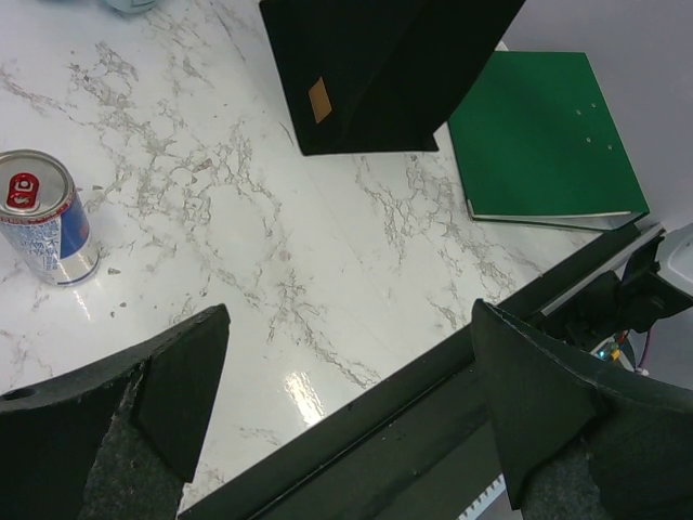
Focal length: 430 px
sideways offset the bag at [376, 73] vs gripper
1.0 inches right, roughly.

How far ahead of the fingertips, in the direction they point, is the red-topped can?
Close to 4.4 inches.

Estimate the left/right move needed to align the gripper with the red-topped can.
Should be 7.8 inches left.

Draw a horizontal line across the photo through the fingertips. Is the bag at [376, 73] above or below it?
The bag at [376, 73] appears above the fingertips in the photo.

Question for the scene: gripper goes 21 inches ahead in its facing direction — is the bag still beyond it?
No.

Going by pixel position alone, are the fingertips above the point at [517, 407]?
Yes.

